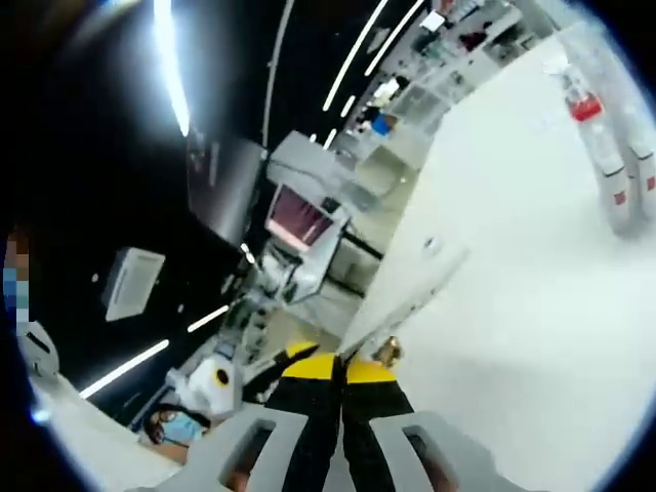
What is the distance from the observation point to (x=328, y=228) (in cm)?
72.7

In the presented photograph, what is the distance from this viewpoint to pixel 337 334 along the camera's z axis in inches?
72.22

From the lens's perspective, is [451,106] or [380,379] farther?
[451,106]

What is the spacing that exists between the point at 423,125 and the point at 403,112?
22.2cm

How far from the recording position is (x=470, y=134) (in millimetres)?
482

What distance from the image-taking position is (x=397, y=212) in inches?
112.40

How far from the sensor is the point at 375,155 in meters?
3.192

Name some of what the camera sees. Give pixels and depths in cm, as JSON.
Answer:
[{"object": "bag", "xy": [400, 303], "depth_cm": 41.0}, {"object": "monitor", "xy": [298, 217], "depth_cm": 75.6}]

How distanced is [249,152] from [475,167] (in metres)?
0.570

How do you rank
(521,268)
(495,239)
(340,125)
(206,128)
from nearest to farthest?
(521,268) → (495,239) → (206,128) → (340,125)

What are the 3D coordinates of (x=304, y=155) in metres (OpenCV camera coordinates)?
(-0.775, -2.129, 4.170)

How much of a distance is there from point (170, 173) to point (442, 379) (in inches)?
117.70

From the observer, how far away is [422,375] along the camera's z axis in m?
0.254

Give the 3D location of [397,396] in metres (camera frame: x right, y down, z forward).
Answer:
(0.021, 0.053, 0.069)

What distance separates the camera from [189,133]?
0.503m

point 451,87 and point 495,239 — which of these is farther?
point 451,87

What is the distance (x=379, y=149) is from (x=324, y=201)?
65.74 inches

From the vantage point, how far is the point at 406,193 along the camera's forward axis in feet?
9.461
